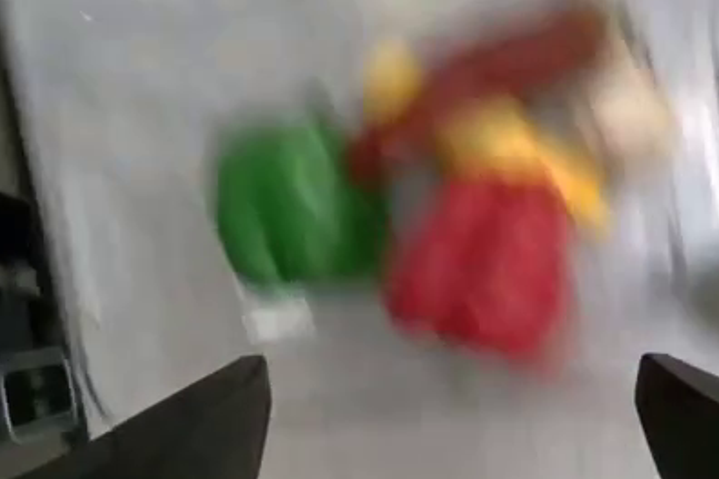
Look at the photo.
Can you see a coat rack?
Nope.

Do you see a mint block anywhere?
Nope.

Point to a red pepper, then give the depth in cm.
(483, 271), 20.1 cm

